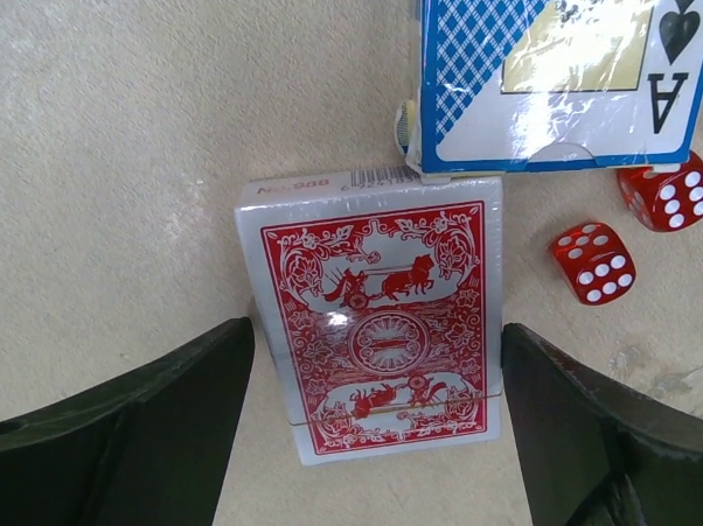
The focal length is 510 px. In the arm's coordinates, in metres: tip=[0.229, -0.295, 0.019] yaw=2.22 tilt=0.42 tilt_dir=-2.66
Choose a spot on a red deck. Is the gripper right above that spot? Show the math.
Red deck: at (380, 316)
Going straight down, the gripper lands at: (376, 331)
Gap right in the image ≈ 0.000 m
Gap up in the image ≈ 0.010 m
Image right, in the arm's axes = (cos(yaw), sin(yaw)) = (cos(2.22), sin(2.22)) = (-0.605, 0.797)
Image up, in the arm's axes = (-sin(yaw), cos(yaw)) = (-0.797, -0.605)
Move = gap right * image right + gap up * image up = 0.000 * (-0.605, 0.797) + 0.010 * (-0.797, -0.605) = (-0.008, -0.006) m
New position = tip + move = (0.229, -0.295) + (-0.008, -0.006) = (0.221, -0.301) m
Distance to move = sqrt((-0.008)^2 + (-0.006)^2) = 0.010 m
Lined up (within 0.02 m)? 0.010 < 0.02, so yes
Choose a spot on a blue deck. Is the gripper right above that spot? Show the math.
Blue deck: at (554, 70)
Going straight down, the gripper lands at: (376, 331)
Gap right in the image ≈ 0.038 m
Gap up in the image ≈ 0.074 m
Image right, in the arm's axes = (cos(yaw), sin(yaw)) = (cos(2.22), sin(2.22)) = (-0.605, 0.797)
Image up, in the arm's axes = (-sin(yaw), cos(yaw)) = (-0.797, -0.605)
Move = gap right * image right + gap up * image up = 0.038 * (-0.605, 0.797) + 0.074 * (-0.797, -0.605) = (-0.082, -0.014) m
New position = tip + move = (0.229, -0.295) + (-0.082, -0.014) = (0.147, -0.309) m
Distance to move = sqrt((-0.082)^2 + (-0.014)^2) = 0.083 m
Lined up (within 0.02 m)? 0.083 >= 0.02, so no
